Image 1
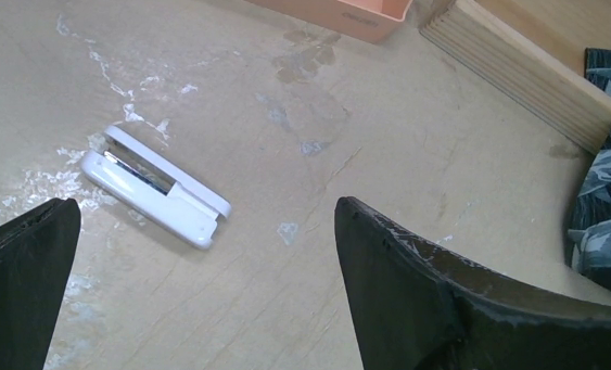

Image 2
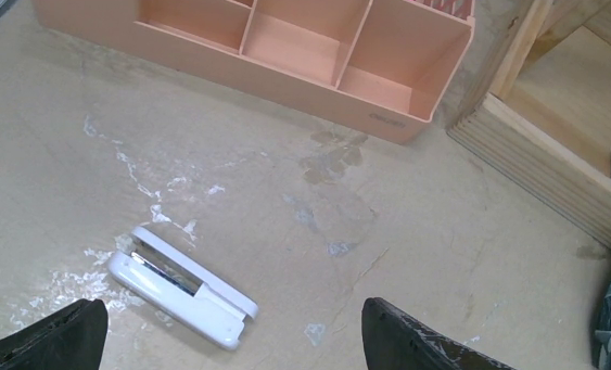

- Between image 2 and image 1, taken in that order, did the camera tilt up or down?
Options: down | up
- down
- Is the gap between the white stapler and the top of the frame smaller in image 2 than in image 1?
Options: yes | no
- no
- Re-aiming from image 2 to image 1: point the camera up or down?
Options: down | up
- down
